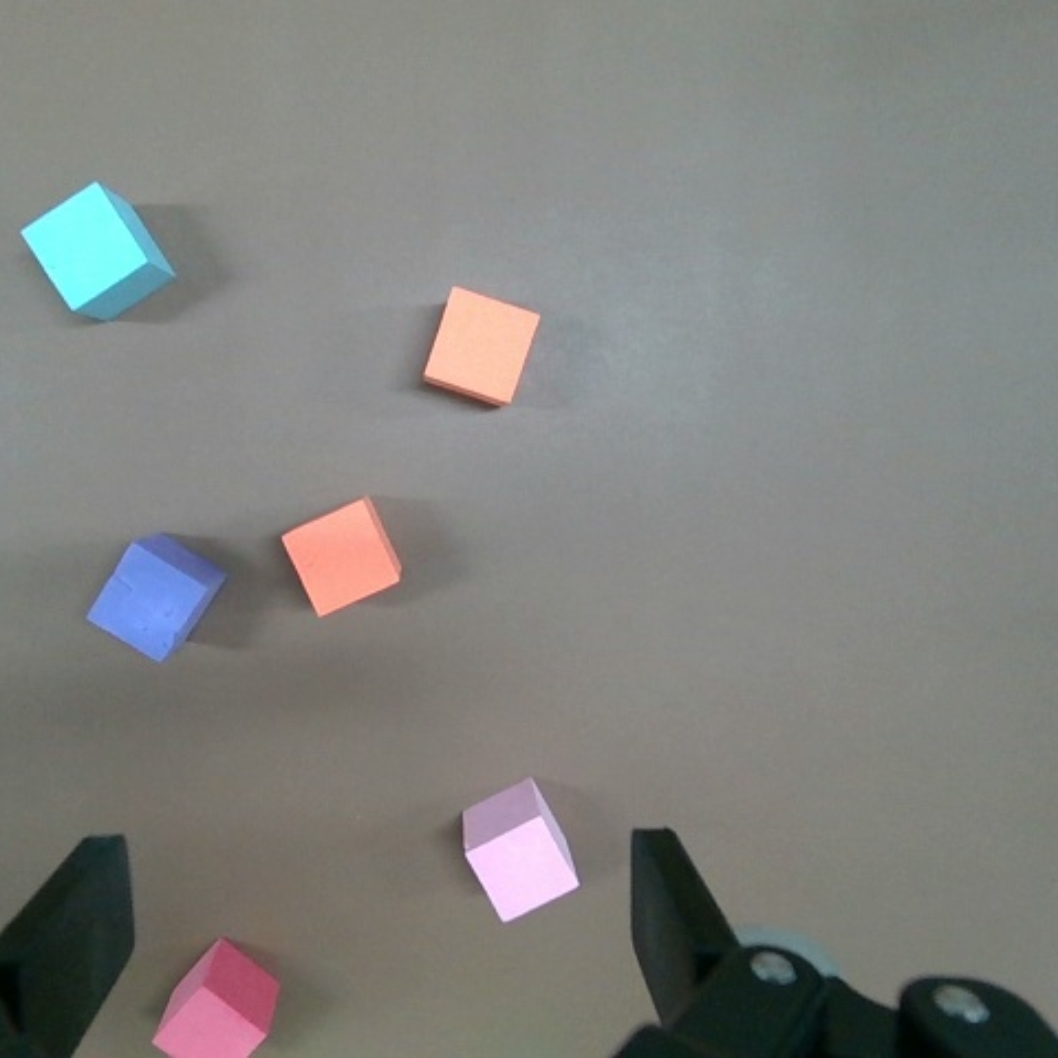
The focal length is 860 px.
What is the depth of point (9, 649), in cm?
62.8
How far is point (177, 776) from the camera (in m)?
0.641
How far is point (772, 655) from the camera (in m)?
0.633
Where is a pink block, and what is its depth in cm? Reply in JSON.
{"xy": [521, 849], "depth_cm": 58.3}
